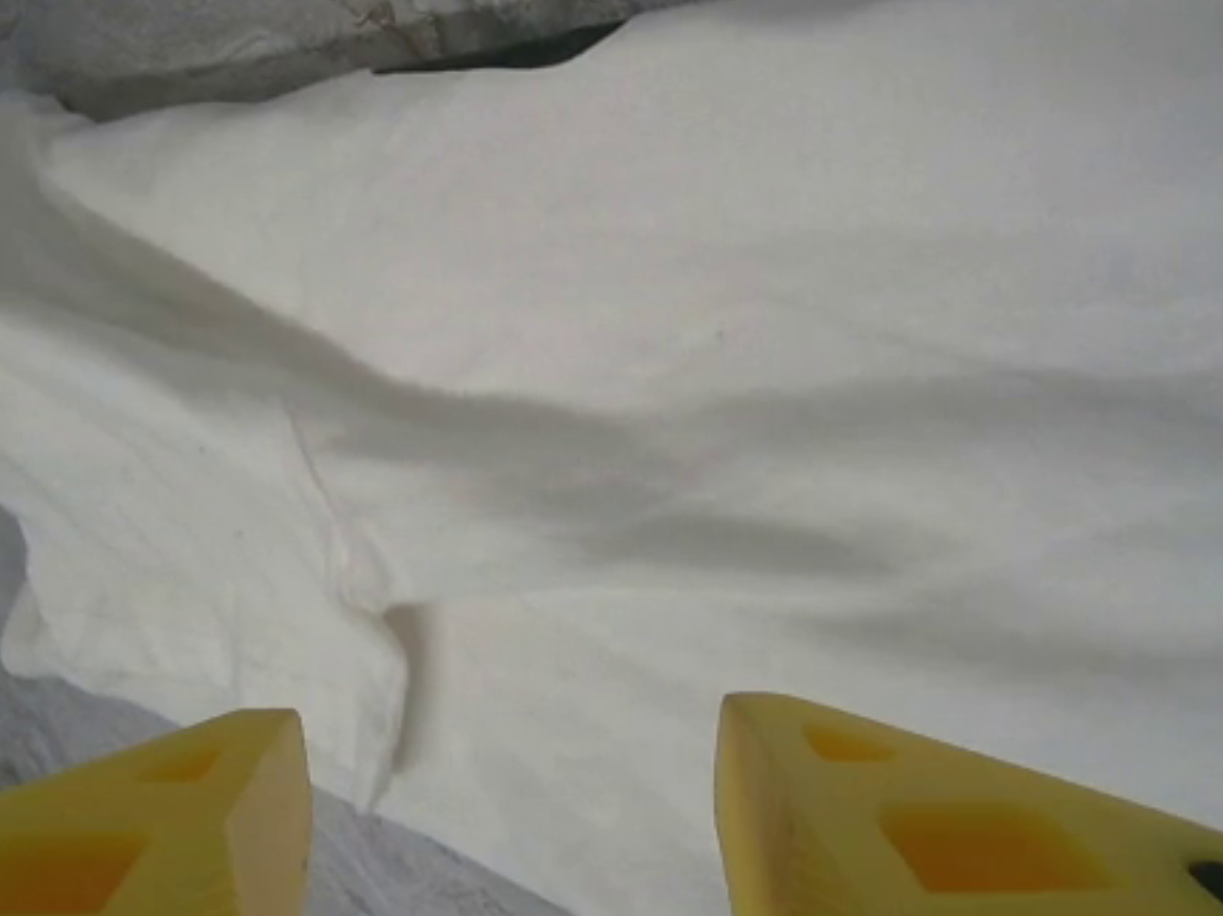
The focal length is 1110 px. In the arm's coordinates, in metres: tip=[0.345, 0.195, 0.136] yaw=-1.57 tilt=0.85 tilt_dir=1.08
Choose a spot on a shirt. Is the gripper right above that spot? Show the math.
Shirt: at (812, 385)
Going straight down, the gripper lands at: (1037, 503)
Error right in the picture ≈ -0.039 m
Error up in the picture ≈ 0.016 m
Picture right, in the arm's axes = (cos(yaw), sin(yaw)) = (cos(-1.57), sin(-1.57)) = (0.001, -1.000)
Picture up, in the arm's axes = (-sin(yaw), cos(yaw)) = (1.000, 0.001)
Move = error right × picture right + error up × picture up = -0.039 × (0.001, -1.000) + 0.016 × (1.000, 0.001) = (0.016, 0.039) m
Target = tip + move = (0.345, 0.195) + (0.016, 0.039) = (0.361, 0.234) m
Length of the move = √(0.016² + 0.039²) = 0.042 m
Lined up (within 0.02 m)? 0.042 ≥ 0.02, so no
